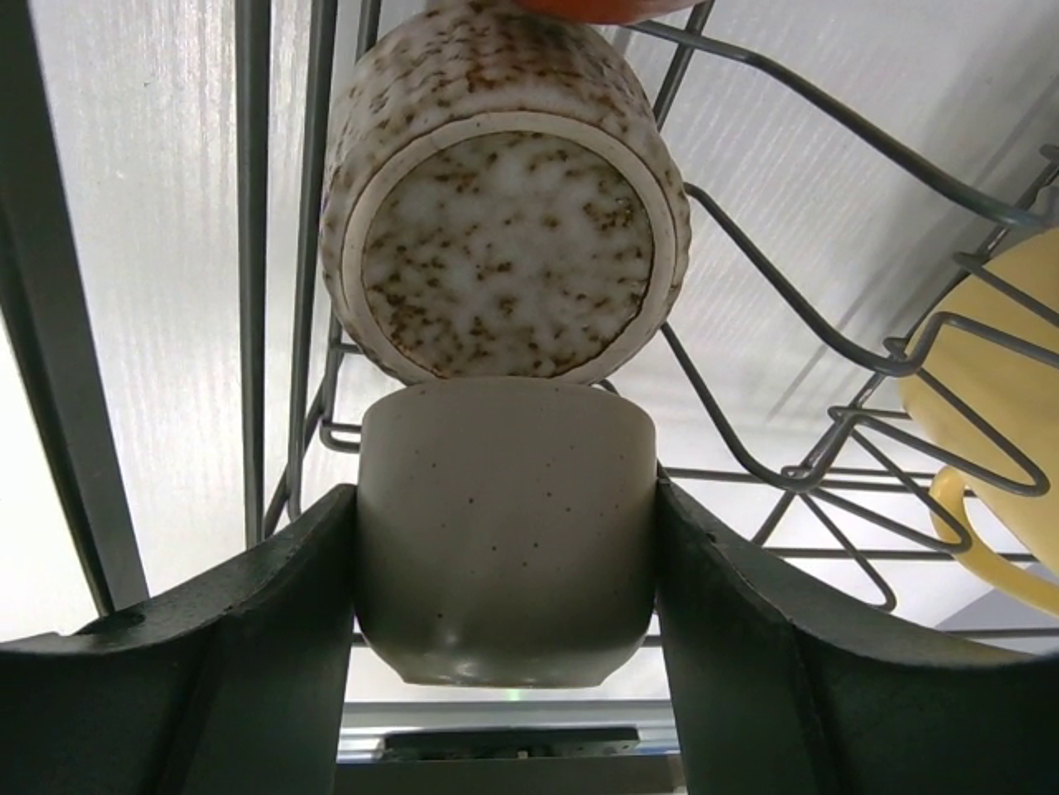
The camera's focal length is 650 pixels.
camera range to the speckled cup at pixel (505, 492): 107 millimeters
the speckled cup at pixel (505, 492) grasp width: 54 millimeters
